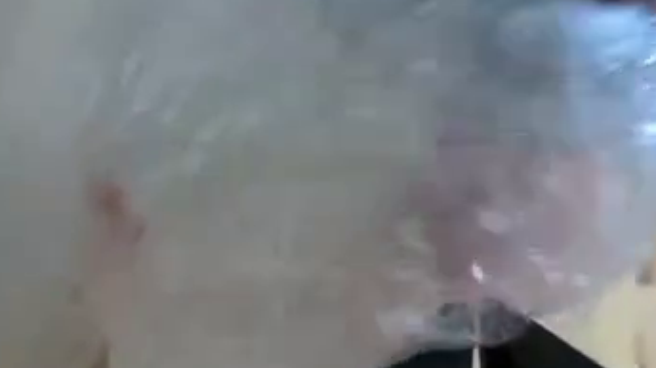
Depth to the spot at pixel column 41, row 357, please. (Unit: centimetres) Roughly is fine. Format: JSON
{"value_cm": 16}
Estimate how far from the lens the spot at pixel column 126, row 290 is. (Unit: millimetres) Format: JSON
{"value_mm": 170}
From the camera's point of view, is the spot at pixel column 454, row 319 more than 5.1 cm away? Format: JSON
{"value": true}
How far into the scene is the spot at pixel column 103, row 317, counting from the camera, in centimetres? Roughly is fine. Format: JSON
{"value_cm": 17}
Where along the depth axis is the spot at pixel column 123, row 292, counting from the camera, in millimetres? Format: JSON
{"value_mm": 170}
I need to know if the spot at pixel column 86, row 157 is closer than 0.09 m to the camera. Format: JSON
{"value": false}
